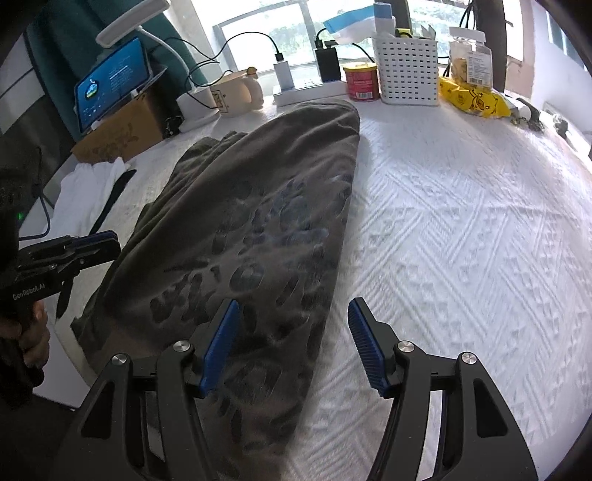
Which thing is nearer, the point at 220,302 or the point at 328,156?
the point at 220,302

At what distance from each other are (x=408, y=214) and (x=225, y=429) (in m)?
0.196

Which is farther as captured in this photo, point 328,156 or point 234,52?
point 234,52

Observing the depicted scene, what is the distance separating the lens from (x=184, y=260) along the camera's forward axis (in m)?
0.163

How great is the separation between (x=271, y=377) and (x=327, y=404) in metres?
0.037

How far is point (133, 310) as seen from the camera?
142 mm

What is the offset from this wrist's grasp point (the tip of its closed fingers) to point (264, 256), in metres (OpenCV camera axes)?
(-0.020, -0.026, 0.020)

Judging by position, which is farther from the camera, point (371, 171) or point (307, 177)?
point (371, 171)

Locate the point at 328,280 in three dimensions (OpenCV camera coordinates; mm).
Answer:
(20, 24, 133)

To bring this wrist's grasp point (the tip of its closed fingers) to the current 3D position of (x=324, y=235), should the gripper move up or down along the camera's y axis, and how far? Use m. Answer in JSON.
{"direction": "up", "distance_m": 0.040}

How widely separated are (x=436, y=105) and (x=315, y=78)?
23.4 centimetres

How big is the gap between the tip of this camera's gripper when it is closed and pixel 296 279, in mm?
14

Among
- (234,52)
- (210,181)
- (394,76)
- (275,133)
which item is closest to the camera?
(210,181)

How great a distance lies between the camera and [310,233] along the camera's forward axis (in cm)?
15.2

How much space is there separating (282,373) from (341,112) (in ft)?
0.786

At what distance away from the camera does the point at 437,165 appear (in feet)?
0.616

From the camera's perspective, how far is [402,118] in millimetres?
255

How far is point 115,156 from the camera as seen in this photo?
0.412 metres

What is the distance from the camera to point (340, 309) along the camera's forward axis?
13.9cm

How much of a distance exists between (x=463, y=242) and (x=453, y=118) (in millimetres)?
226

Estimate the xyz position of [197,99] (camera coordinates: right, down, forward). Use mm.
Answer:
(-207, -301, 389)

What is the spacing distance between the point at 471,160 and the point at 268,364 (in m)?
0.267

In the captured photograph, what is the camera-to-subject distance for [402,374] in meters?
0.063

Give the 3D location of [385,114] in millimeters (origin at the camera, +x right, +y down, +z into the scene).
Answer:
(132, -181, 272)

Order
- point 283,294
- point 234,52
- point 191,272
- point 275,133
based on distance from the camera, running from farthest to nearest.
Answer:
1. point 234,52
2. point 275,133
3. point 191,272
4. point 283,294

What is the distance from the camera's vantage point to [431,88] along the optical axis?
239 mm

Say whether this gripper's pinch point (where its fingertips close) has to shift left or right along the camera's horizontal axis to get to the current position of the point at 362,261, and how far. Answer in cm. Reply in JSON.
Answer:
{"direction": "right", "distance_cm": 4.7}
